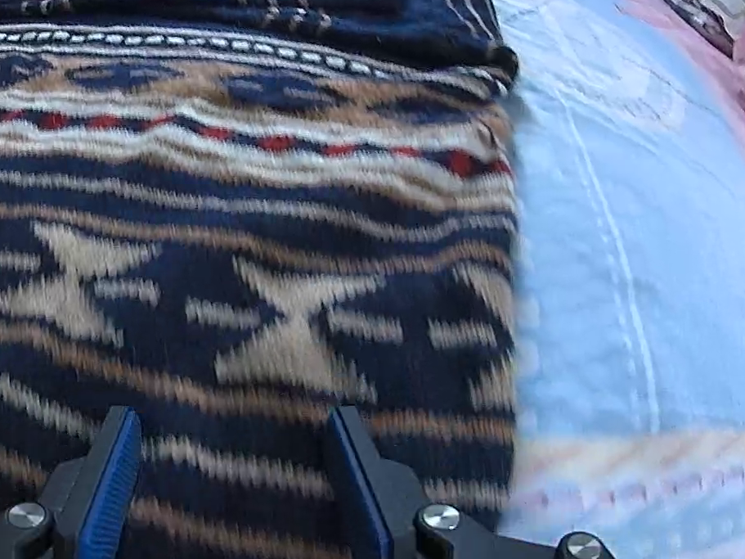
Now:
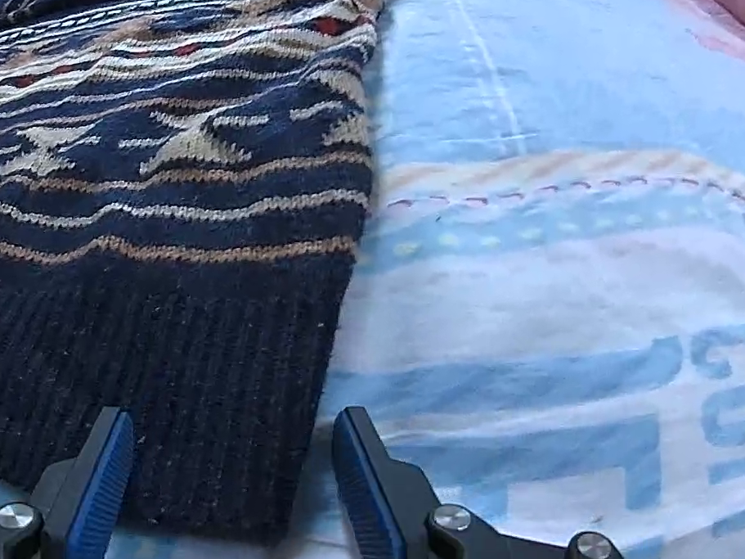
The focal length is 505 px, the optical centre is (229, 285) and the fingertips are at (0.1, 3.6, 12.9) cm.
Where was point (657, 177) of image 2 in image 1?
out of view
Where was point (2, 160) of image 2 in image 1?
[12, 279]
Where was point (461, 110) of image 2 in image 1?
[603, 348]
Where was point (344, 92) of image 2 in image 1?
[498, 312]
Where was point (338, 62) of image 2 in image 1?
[489, 254]
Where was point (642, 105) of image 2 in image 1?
out of view
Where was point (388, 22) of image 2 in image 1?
[516, 164]
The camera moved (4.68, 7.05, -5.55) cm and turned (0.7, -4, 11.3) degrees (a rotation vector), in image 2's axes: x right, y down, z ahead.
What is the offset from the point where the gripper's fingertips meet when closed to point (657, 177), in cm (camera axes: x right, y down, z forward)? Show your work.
Same point in image 1: out of view, so can't triangulate
Depth ≈ 14.0 cm
Right of the camera ≈ 16.7 cm
Down from the camera ≈ -4.2 cm
From the fingertips = (right, down, depth) - fingertips = (16.7, -4.2, 14.0) - (0.1, 3.6, 12.9) = (16.6, -7.8, 1.1) cm
Between the fingers? no
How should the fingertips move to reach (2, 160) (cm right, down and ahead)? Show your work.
Same point in image 1: (12, 279)
Lens distortion: too large to triangulate
Depth ≈ 21.5 cm
Right of the camera ≈ -10.6 cm
Down from the camera ≈ -5.9 cm
From the fingertips = (right, down, depth) - fingertips = (-10.6, -5.9, 21.5) - (0.1, 3.6, 12.9) = (-10.7, -9.5, 8.6) cm
Between the fingers? no
